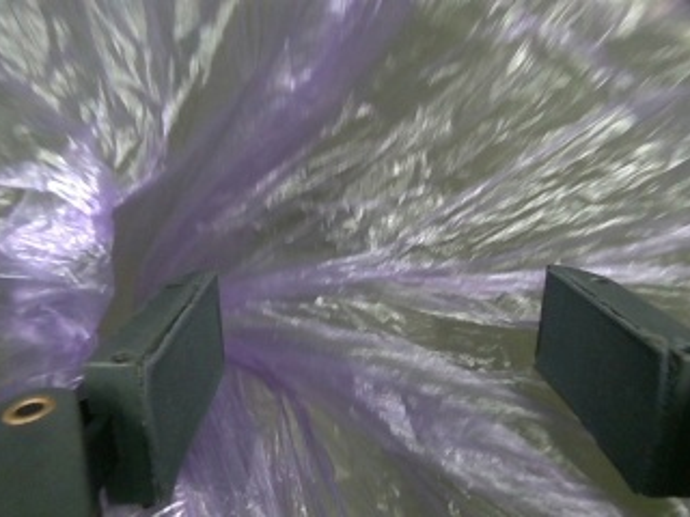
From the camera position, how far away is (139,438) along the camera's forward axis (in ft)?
0.212

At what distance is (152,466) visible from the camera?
6.5 cm

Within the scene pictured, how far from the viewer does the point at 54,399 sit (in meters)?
0.062

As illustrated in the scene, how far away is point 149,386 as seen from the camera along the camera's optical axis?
0.064 metres

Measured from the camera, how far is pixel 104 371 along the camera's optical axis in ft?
0.207

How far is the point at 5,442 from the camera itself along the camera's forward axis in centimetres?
5.4

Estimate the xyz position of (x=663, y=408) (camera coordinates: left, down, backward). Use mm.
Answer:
(-45, 21, -66)

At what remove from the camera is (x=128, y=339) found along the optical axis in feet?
0.230

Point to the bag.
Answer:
(369,182)

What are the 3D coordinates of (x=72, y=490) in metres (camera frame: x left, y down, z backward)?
(0.028, 0.024, -0.048)

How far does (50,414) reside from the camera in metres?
0.059
